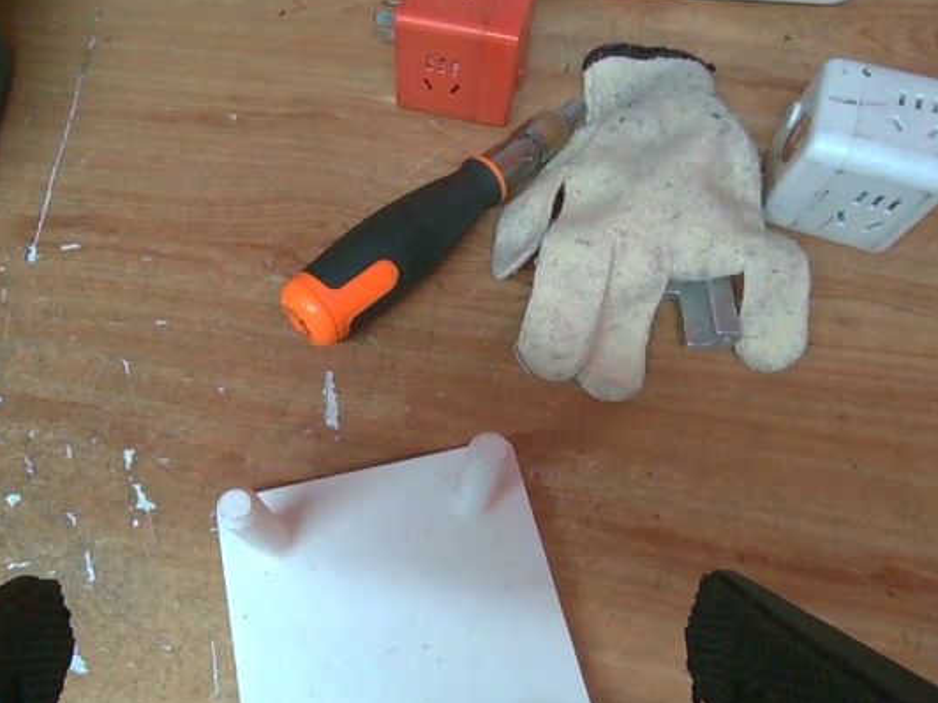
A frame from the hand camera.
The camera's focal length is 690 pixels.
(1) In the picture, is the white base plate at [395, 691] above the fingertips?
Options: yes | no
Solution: no
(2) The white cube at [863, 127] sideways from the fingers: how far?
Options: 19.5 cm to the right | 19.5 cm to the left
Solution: 19.5 cm to the right
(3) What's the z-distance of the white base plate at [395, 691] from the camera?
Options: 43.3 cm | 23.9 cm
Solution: 23.9 cm
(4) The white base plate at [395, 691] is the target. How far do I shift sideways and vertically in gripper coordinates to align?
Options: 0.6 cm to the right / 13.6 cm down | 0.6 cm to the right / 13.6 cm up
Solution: 0.6 cm to the right / 13.6 cm down
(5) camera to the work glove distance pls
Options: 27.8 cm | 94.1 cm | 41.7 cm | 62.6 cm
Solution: 27.8 cm
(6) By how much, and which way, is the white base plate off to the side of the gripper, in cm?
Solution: 0.6 cm to the right
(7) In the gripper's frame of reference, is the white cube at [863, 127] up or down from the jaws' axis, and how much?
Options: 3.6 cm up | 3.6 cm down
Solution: 3.6 cm up
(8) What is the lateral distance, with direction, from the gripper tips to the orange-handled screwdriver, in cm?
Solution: 0.5 cm to the right
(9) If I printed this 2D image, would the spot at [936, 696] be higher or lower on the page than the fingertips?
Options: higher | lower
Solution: lower
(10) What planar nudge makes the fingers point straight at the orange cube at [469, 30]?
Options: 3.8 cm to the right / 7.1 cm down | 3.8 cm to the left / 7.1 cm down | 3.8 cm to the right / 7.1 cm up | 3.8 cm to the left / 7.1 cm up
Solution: 3.8 cm to the right / 7.1 cm up
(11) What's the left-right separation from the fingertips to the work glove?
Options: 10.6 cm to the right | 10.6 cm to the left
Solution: 10.6 cm to the right
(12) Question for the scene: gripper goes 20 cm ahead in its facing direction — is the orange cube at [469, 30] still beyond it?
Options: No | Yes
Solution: Yes
